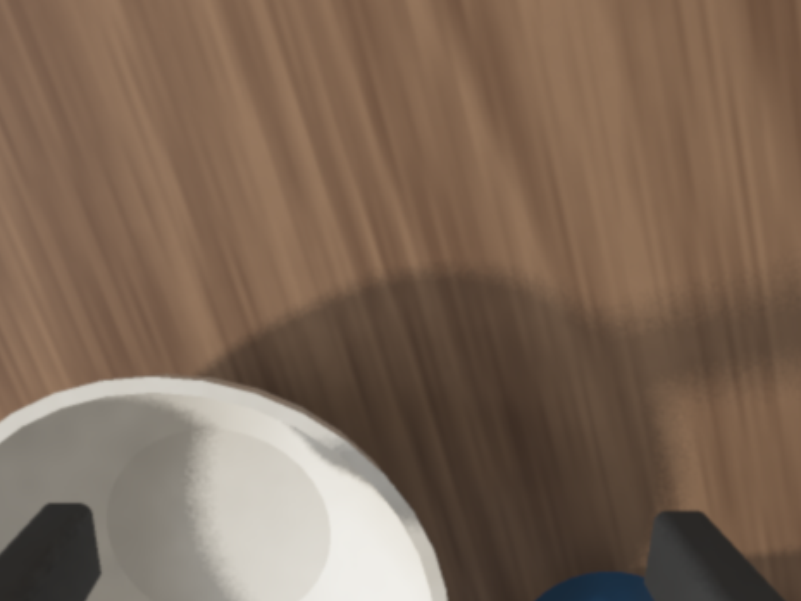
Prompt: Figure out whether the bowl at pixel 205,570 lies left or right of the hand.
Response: left

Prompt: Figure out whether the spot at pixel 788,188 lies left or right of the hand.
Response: right

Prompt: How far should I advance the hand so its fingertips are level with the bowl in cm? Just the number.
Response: 3.3

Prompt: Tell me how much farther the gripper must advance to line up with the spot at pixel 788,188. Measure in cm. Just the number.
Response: 3.8

